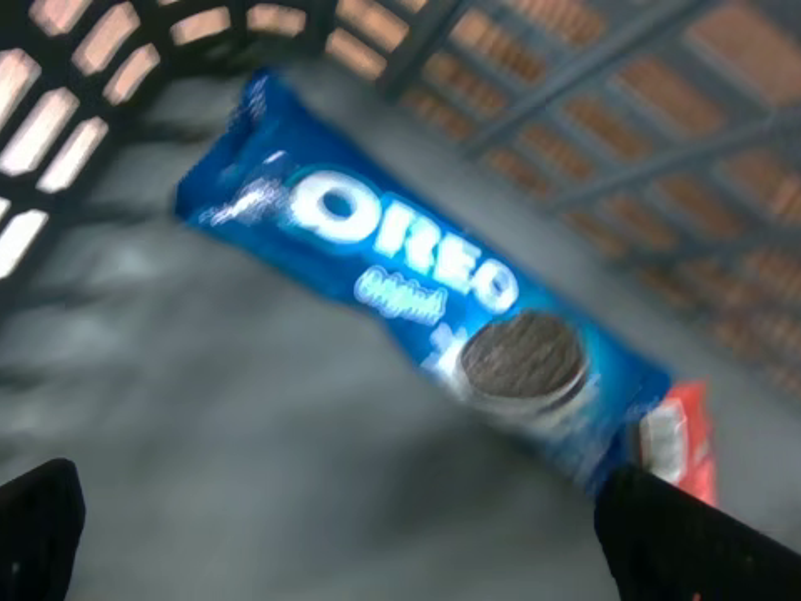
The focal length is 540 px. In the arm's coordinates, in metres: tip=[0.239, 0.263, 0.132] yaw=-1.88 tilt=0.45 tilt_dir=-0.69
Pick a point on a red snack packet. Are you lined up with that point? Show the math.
Red snack packet: at (675, 426)
Spot straight below the gripper: (278, 375)
Offset right in the picture ≈ 0.164 m
Offset up in the picture ≈ -0.022 m
Picture right, in the arm's axes = (cos(yaw), sin(yaw)) = (cos(-1.88), sin(-1.88)) = (-0.304, -0.953)
Picture up, in the arm's axes = (-sin(yaw), cos(yaw)) = (0.953, -0.304)
Move = offset right × picture right + offset up × picture up = 0.164 × (-0.304, -0.953) + (-0.022) × (0.953, -0.304) = (-0.071, -0.150) m
Target = tip + move = (0.239, 0.263) + (-0.071, -0.150) = (0.168, 0.113) m
Length of the move = √((-0.071)² + (-0.150)²) = 0.166 m
Lined up (within 0.02 m)? 0.166 ≥ 0.02, so no
